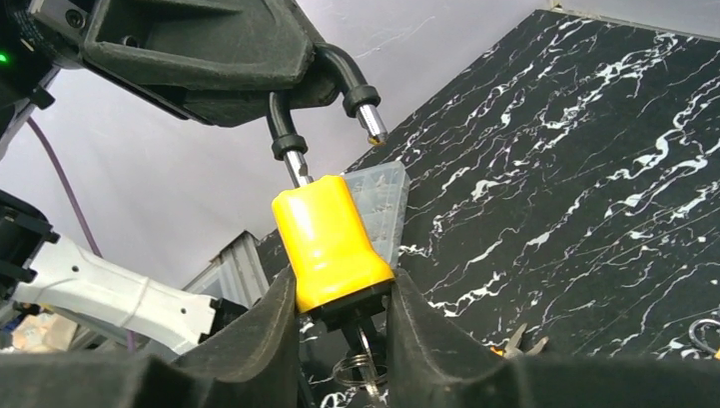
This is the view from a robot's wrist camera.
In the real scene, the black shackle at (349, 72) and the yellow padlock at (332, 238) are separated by 48 mm, point to point.
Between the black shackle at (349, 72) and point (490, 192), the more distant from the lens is point (490, 192).
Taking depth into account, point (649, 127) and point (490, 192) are 206 mm apart.
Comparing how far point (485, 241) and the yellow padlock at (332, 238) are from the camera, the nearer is the yellow padlock at (332, 238).
